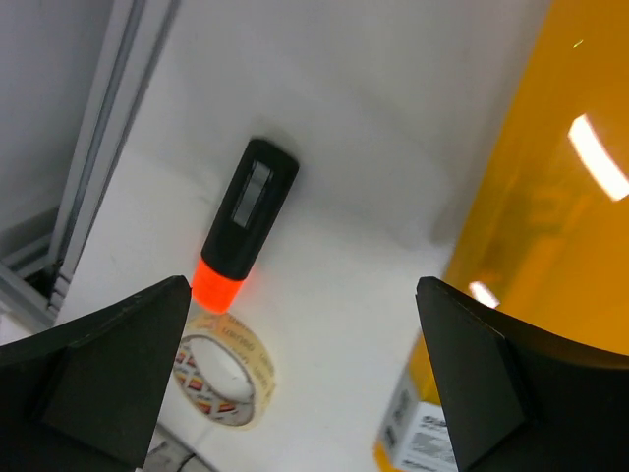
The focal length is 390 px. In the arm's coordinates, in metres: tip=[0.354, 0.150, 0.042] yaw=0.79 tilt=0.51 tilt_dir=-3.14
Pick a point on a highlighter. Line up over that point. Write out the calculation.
Highlighter: at (265, 172)
Spot straight below the gripper: (332, 241)
Gap right in the image ~ -0.025 m
Gap up in the image ~ 0.034 m
Image right, in the arm's axes = (cos(yaw), sin(yaw)) = (cos(0.79), sin(0.79)) = (0.704, 0.710)
Image up, in the arm's axes = (-sin(yaw), cos(yaw)) = (-0.710, 0.704)
Move = gap right * image right + gap up * image up = -0.025 * (0.704, 0.710) + 0.034 * (-0.710, 0.704) = (-0.042, 0.006) m
Target = tip + move = (0.354, 0.150) + (-0.042, 0.006) = (0.312, 0.156) m
Distance to move = sqrt((-0.042)**2 + 0.006**2) = 0.042 m
Lined up already (within 0.02 m)? 0.042 >= 0.02, so no
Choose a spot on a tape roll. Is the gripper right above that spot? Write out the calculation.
Tape roll: at (223, 329)
Spot straight below the gripper: (332, 241)
Gap right in the image ~ -0.066 m
Gap up in the image ~ -0.071 m
Image right, in the arm's axes = (cos(yaw), sin(yaw)) = (cos(0.79), sin(0.79)) = (0.704, 0.710)
Image up, in the arm's axes = (-sin(yaw), cos(yaw)) = (-0.710, 0.704)
Move = gap right * image right + gap up * image up = -0.066 * (0.704, 0.710) + (-0.071) * (-0.710, 0.704) = (0.004, -0.097) m
Target = tip + move = (0.354, 0.150) + (0.004, -0.097) = (0.358, 0.053) m
Distance to move = sqrt(0.004**2 + (-0.097)**2) = 0.097 m
Lined up (within 0.02 m)? 0.097 >= 0.02, so no
